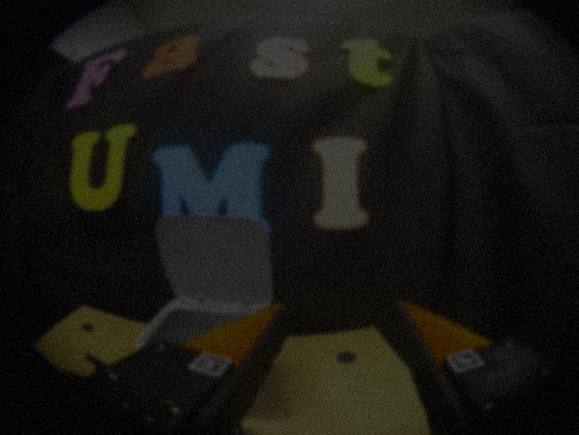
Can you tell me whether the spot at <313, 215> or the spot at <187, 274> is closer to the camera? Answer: The spot at <187, 274> is nearer.
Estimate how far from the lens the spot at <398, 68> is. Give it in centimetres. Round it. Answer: 61 centimeters or so.
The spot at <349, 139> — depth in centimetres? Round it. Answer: Roughly 62 centimeters from the viewpoint.
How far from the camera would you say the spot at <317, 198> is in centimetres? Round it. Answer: Maybe 63 centimeters.
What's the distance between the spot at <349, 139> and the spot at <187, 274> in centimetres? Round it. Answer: Around 58 centimeters, point to point.
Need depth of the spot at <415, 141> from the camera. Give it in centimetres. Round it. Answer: 62 centimeters from the camera.
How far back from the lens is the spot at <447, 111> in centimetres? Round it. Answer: I'd estimate 60 centimeters.
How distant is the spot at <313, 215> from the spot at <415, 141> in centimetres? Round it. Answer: They're about 44 centimeters apart.
